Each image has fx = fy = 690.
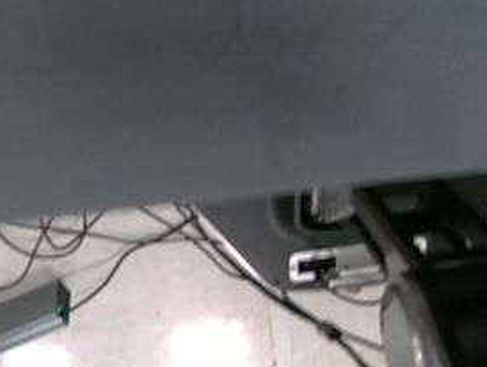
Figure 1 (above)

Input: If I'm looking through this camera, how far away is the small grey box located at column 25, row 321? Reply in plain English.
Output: About 132.7cm from the camera.
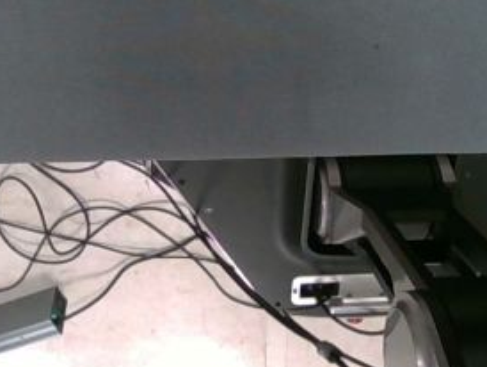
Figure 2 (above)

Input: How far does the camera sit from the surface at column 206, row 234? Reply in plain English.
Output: Around 94.7cm.
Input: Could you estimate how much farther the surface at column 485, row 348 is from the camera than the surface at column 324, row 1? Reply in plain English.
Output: 31.5cm more distance.
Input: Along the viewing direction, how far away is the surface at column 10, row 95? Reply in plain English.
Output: I'd say 22.4cm.
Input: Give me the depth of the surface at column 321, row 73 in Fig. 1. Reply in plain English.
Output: Close to 23.1cm.
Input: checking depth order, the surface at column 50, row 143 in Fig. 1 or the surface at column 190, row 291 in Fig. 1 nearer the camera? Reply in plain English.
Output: The nearer one is the surface at column 50, row 143 in Fig. 1.
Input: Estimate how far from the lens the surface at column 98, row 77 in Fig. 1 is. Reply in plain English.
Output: Its depth is about 21.9cm.
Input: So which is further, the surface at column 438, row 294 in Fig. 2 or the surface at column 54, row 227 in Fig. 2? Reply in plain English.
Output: I'd go with the surface at column 54, row 227 in Fig. 2.
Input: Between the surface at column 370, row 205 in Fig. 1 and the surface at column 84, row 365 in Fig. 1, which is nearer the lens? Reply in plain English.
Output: The surface at column 370, row 205 in Fig. 1.
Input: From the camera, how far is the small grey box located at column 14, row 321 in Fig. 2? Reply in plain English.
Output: Roughly 131.7cm from the viewpoint.
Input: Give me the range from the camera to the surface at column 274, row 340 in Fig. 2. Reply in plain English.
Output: I'd estimate 145.3cm.
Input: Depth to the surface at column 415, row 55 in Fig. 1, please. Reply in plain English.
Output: Depth: 23.3cm.
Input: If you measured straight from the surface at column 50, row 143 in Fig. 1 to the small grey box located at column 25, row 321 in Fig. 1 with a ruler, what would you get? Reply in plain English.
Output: The distance is about 119.0cm.
